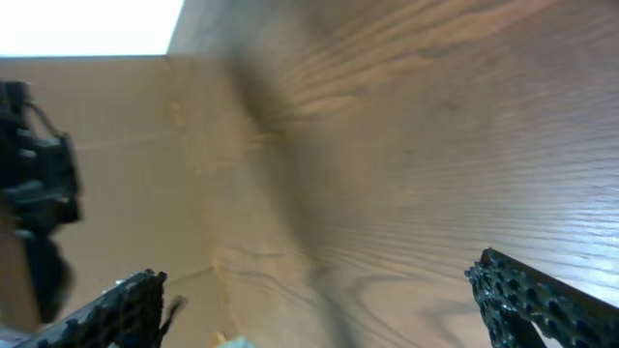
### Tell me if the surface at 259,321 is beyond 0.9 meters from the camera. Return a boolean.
False

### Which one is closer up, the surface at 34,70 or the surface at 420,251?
The surface at 420,251.

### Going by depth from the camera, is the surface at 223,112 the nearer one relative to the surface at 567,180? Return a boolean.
False

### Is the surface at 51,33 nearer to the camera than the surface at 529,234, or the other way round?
The surface at 529,234.

